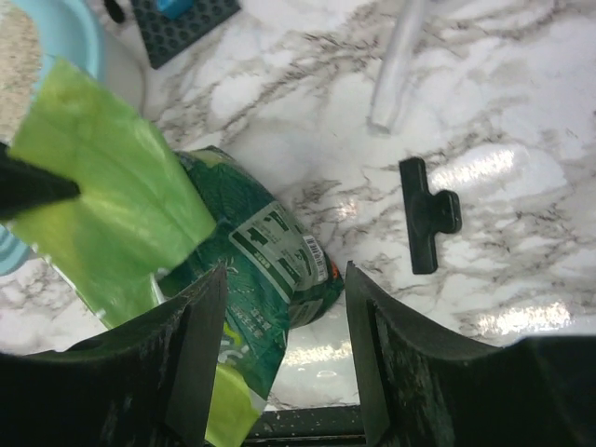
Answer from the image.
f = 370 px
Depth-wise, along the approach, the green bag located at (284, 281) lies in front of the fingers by 5.3 centimeters.
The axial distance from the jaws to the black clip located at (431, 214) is 12.2 centimeters.
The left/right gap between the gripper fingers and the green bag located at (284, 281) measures 0.5 centimeters to the left.
